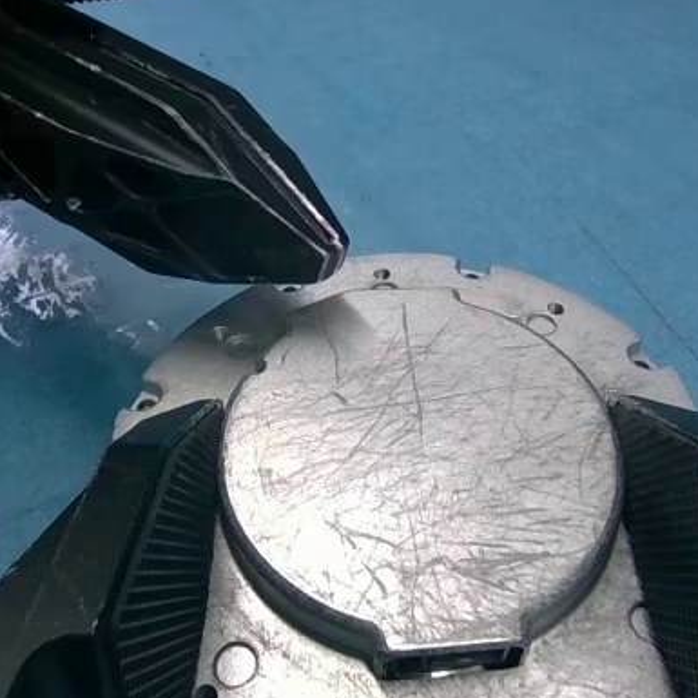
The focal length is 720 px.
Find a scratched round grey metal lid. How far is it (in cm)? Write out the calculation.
Pixel: (423, 457)
Edges: (244, 383), (595, 576)
Size in pixels = √((595 − 244)² + (576 − 383)²) = 401 px
Real size ≈ 5.2 cm
Depth = focal length × real size / size in pixels = 720 × 5.2 / 401 = 9.3 cm
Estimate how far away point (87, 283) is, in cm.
18.7
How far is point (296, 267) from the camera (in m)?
0.106
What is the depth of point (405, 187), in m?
0.224
